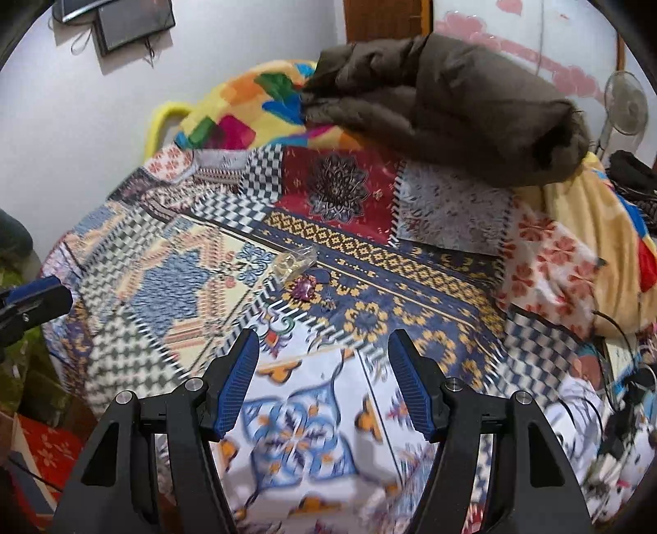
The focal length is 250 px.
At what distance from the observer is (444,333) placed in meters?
0.214

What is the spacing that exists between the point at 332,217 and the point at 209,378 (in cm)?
33.5

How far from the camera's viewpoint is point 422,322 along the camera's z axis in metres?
0.225

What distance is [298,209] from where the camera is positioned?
0.403m

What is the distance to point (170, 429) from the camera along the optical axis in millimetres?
51

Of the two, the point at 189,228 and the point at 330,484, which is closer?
the point at 330,484

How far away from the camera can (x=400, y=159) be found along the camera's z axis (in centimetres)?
31.8

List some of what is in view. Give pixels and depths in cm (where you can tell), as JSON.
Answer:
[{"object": "crumpled clear plastic wrapper", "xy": [297, 260]}, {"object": "patchwork-printed bedspread", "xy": [370, 321], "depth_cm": 23.3}, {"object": "small shiny purple foil wrapper", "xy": [305, 287], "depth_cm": 26.3}, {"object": "bulky brown padded jacket", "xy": [444, 102], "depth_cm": 20.5}]

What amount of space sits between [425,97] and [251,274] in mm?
294

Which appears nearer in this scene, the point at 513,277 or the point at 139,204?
the point at 513,277

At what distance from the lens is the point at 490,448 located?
0.186 m

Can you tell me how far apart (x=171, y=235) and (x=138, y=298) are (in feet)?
0.386

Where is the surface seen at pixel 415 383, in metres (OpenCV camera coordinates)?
(0.033, 0.039, 0.077)

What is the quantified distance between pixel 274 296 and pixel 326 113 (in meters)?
0.319

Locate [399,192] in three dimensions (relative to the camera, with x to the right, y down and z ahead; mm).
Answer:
(106, -107, 319)

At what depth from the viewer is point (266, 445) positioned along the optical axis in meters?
0.173

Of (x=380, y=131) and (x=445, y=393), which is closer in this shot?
(x=445, y=393)

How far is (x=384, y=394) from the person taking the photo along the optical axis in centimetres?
19.1
